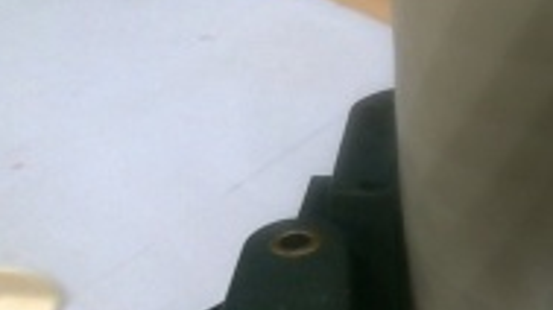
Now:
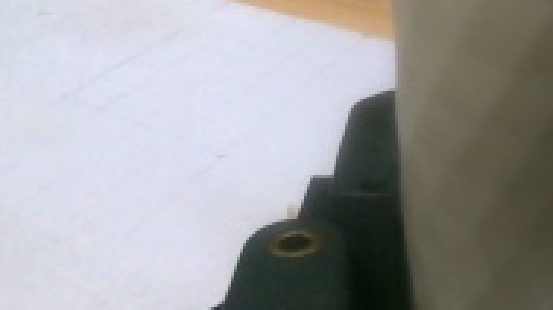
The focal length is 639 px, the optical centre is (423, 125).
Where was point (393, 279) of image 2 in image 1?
on the gripper
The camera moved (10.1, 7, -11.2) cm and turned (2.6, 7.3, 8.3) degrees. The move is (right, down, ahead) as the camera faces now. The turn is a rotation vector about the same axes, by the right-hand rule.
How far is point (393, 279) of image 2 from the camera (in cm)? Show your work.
In image 1: it moves with the camera, so can't triangulate
Depth by eye ~ 8.0 cm
